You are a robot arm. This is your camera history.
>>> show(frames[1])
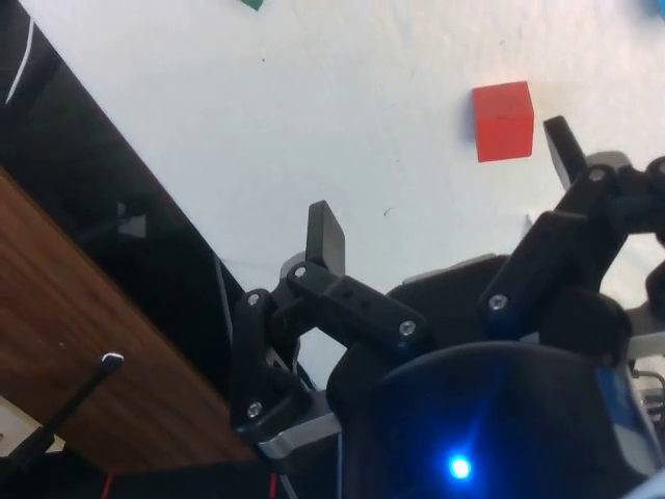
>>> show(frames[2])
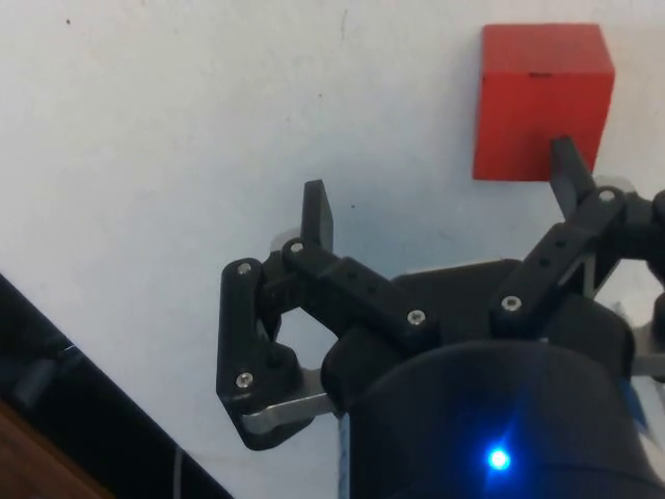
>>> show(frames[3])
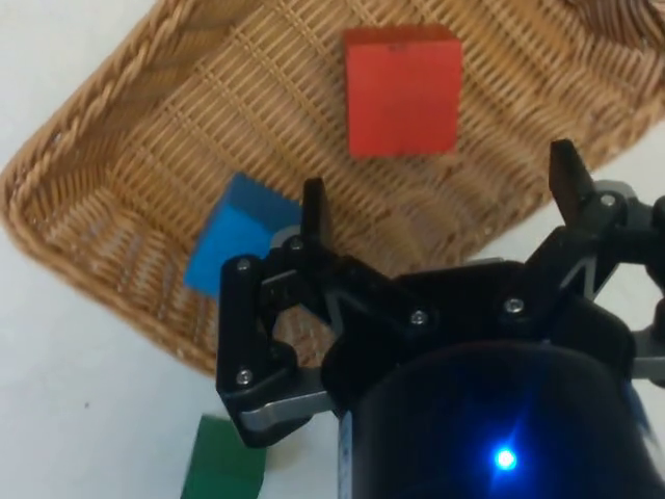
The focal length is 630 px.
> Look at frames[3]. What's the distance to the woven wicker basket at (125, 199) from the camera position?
around 13.9 inches
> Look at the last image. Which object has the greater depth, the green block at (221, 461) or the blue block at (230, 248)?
the green block
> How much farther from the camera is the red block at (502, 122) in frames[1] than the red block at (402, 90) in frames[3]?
11.4 inches
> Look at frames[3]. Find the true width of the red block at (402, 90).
around 2.0 inches
